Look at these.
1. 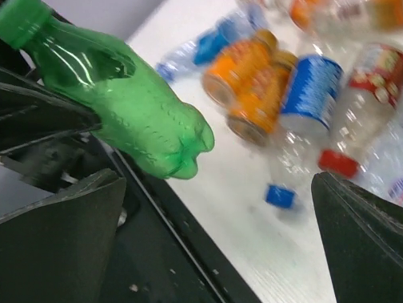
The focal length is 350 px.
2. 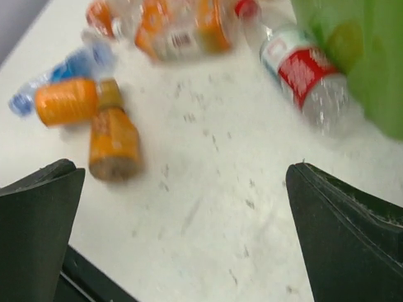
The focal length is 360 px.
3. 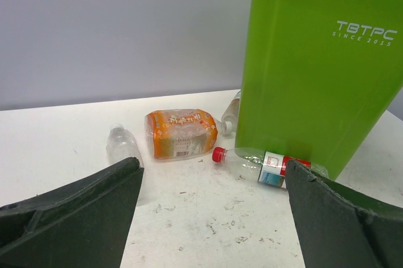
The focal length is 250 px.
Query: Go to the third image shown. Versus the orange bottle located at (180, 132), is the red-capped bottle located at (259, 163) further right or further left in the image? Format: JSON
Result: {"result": "right"}
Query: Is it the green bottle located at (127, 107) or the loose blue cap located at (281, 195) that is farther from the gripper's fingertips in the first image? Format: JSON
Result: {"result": "loose blue cap"}
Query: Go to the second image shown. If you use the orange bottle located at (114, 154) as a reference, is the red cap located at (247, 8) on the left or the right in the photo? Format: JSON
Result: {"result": "right"}
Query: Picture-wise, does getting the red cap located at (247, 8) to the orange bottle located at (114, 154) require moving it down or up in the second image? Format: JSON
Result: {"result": "down"}
